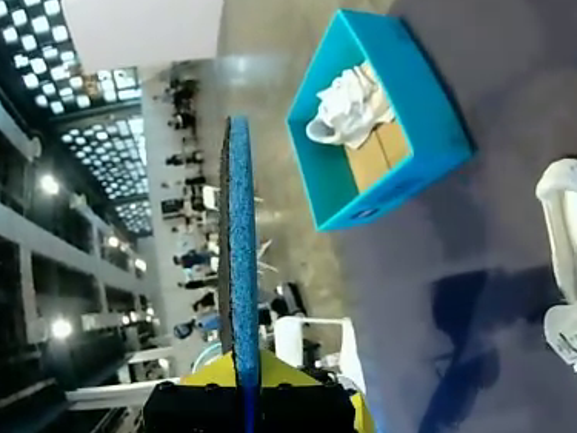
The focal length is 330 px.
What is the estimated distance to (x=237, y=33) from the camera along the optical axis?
4.286 m

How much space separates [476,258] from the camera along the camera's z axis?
46.8 centimetres

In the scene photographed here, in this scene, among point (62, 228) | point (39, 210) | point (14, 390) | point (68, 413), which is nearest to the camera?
point (14, 390)

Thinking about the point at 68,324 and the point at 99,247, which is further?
the point at 99,247

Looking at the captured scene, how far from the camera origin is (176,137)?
23.898 feet

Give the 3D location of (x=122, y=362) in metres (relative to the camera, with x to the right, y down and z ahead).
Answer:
(-4.049, 3.628, 6.663)

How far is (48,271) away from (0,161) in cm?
272.6

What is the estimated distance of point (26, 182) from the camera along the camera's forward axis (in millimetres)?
5417

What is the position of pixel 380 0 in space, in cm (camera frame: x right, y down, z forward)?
(57.6, -125.9, 154.4)

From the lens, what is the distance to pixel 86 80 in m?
5.708

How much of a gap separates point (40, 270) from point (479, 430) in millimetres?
7618

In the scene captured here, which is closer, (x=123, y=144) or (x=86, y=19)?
(x=86, y=19)

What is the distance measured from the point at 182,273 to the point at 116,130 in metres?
3.866

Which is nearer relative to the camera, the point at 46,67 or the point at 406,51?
the point at 406,51

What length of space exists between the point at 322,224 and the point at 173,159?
7.291 meters

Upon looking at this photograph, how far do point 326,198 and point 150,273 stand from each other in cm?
791.2

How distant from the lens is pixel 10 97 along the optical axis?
495.1 cm

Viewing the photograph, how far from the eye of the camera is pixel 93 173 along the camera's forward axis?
7168 millimetres

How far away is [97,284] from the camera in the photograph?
278.10 inches

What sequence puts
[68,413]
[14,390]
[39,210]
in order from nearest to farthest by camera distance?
1. [14,390]
2. [68,413]
3. [39,210]

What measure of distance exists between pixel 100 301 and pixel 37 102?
17.153ft

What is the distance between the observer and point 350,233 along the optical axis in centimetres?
86.8

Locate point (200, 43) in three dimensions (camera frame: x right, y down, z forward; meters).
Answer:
(-1.557, -3.275, 5.328)
